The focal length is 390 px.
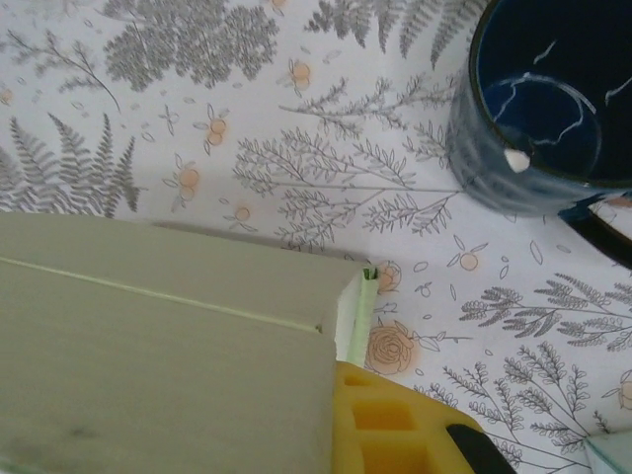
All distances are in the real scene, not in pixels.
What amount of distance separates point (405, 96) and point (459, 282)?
0.111 meters

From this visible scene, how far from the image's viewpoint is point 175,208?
24.0cm

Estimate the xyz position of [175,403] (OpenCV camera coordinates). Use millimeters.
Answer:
(-24, 28, 64)

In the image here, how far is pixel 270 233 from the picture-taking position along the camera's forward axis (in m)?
0.229

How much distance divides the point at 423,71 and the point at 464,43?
0.028 m

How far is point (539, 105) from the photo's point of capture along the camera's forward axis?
20.2cm

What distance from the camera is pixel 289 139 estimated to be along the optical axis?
9.17 inches

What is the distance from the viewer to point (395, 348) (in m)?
0.211

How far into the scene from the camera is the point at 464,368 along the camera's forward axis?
20.4 cm

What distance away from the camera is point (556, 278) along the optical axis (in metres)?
0.201

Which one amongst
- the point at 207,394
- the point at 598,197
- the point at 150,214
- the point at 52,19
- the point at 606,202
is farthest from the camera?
the point at 52,19

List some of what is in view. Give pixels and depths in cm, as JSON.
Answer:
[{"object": "box panel", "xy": [159, 346], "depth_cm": 7.9}]

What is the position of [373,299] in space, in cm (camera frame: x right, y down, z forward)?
(3.0, 3.4, 21.0)

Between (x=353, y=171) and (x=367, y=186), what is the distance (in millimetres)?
12

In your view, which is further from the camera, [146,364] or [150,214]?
[150,214]

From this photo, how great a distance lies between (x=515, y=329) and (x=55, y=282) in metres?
0.204

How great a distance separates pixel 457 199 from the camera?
0.214 m

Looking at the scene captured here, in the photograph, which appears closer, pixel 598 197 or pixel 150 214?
pixel 598 197
